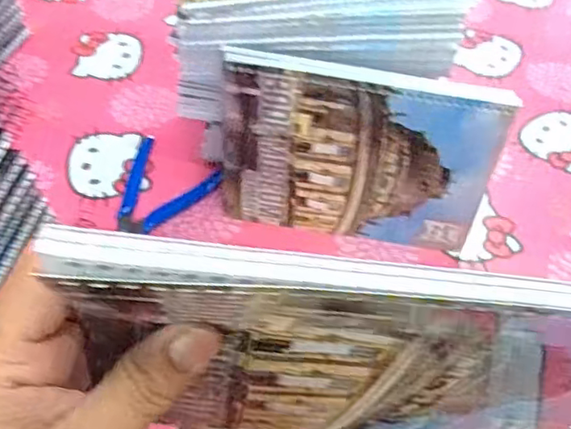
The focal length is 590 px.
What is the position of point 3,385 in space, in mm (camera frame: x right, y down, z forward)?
(-77, 47, 161)

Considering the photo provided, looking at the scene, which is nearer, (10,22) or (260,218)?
(260,218)

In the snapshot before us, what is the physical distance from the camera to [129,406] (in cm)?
17.3

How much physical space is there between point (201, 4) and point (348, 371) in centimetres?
27.7

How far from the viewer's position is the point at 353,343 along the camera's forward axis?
0.186m

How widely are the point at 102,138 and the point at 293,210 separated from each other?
205 mm

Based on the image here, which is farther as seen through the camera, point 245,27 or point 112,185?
point 112,185

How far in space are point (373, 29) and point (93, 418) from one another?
32.6 centimetres

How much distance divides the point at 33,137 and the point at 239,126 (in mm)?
225

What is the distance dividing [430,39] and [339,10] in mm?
69

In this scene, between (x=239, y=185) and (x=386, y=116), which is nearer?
(x=386, y=116)

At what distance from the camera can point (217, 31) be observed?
402 millimetres

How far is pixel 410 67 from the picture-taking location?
0.427m

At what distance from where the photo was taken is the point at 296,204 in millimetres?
478

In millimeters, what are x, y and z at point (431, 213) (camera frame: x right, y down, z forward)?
(114, -1, 461)

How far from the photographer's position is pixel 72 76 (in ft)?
1.994

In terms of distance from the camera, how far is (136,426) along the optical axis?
0.572 feet

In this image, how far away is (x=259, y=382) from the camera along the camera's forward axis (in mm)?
214

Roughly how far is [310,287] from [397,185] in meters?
0.324

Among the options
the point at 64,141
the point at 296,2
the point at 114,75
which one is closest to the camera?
the point at 296,2

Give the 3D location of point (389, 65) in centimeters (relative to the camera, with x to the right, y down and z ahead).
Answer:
(7.5, -10.7, 42.5)

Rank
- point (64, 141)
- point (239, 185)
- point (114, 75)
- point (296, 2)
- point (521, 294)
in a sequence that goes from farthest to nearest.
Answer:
point (114, 75) > point (64, 141) > point (239, 185) > point (296, 2) > point (521, 294)

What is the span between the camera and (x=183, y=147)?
1.852ft
